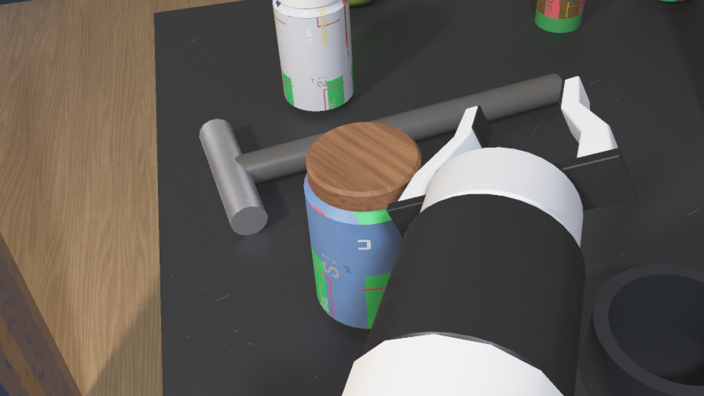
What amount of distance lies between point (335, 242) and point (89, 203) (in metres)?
1.271

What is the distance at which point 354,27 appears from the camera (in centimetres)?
77.0

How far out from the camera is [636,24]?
0.748 m

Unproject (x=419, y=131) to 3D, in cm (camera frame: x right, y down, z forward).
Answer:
(5.3, -5.2, 61.8)

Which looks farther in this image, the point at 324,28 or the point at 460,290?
the point at 324,28

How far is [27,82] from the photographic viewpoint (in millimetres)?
1946

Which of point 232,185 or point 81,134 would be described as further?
point 81,134

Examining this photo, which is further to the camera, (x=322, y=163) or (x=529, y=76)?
(x=529, y=76)

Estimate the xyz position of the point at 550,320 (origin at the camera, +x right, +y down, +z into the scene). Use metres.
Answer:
(0.063, 0.039, 0.250)

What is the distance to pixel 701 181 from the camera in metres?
0.584

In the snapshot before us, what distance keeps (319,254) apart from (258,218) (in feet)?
0.346

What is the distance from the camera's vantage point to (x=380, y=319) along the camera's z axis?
0.262 m

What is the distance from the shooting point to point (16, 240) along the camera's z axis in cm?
153.6

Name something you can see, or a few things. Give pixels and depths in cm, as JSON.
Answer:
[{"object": "jar", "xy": [356, 214], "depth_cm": 43.0}, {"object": "hammer", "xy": [291, 155], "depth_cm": 59.4}]

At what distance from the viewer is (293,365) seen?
481 mm

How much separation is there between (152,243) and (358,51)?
89.2 centimetres

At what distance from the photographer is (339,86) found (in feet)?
2.144

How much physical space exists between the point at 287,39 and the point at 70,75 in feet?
4.913
